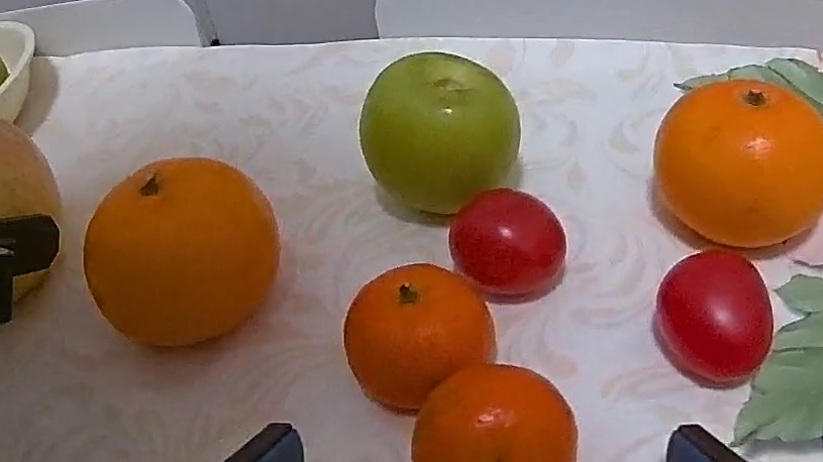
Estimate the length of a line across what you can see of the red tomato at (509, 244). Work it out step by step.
Real size ≈ 3.3 cm
Edge pixels: (468, 203), (550, 285)
Size in the image = √((550 - 468)² + (285 - 203)²) = 116 px
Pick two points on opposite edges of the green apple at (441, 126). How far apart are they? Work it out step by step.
Real size ≈ 5.0 cm
Edge pixels: (371, 171), (505, 86)
Size in the image = √((505 - 371)² + (171 - 86)²) = 159 px
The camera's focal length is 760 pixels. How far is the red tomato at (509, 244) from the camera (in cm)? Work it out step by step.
Depth = focal length · real size / size in the image = 760 · 3.3 / 116 = 21.6 cm
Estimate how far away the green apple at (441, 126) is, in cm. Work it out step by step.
Depth = focal length · real size / size in the image = 760 · 5.0 / 159 = 23.9 cm
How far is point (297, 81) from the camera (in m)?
0.333
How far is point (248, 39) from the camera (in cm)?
141.9
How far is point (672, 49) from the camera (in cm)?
30.8
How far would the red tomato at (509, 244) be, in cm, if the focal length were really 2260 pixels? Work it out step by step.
Depth = focal length · real size / size in the image = 2260 · 3.3 / 116 = 64.3 cm
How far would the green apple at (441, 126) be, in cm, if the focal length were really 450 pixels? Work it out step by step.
Depth = focal length · real size / size in the image = 450 · 5.0 / 159 = 14.2 cm
